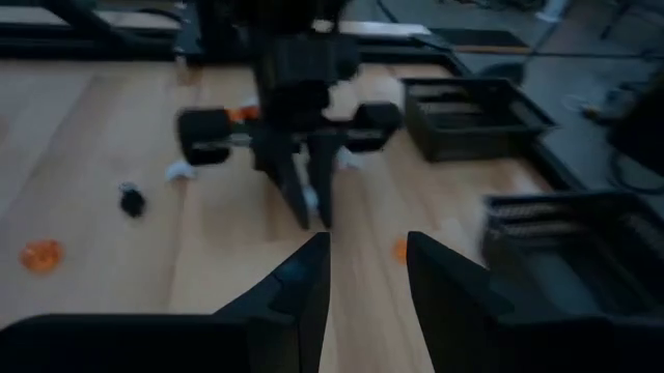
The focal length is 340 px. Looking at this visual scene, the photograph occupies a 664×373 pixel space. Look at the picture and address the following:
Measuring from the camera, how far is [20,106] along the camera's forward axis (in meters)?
0.374

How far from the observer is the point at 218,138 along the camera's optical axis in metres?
0.256

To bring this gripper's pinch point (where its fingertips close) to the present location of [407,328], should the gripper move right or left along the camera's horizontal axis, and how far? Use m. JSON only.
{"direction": "right", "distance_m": 0.041}

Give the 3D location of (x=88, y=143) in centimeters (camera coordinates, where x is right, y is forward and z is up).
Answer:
(-25.6, 34.5, 4.6)

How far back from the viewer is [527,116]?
15.81 inches

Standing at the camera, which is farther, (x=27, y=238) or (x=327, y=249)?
(x=27, y=238)

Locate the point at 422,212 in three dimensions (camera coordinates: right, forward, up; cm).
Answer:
(8.5, 32.8, -2.5)

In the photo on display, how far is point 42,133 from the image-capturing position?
0.348m

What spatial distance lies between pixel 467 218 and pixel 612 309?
0.435ft

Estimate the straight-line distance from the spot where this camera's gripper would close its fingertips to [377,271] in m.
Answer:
0.175

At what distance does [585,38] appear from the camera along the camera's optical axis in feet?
10.551

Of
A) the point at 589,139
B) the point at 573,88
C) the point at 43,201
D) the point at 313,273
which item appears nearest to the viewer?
the point at 313,273

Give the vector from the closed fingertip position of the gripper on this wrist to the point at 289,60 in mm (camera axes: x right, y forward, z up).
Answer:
(-42, 121, 106)

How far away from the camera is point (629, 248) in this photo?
0.296 m

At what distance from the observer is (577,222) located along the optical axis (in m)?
0.322

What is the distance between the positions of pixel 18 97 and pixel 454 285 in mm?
516

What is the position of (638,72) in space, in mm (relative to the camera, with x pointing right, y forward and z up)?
(2551, 2809, 976)

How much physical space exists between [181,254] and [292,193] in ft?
0.332

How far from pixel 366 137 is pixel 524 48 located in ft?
10.678

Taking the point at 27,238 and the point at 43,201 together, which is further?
the point at 43,201

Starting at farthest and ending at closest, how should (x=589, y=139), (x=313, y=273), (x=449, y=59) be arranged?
(x=589, y=139)
(x=449, y=59)
(x=313, y=273)

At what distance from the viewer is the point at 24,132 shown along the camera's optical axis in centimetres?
34.5

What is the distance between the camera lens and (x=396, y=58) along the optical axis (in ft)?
1.821

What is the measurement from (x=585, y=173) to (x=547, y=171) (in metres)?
1.713

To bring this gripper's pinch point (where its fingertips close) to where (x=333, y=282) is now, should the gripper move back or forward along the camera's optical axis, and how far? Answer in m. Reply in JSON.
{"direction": "forward", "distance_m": 0.154}

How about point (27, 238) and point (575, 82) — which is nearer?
point (27, 238)

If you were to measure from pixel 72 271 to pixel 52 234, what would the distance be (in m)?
0.045
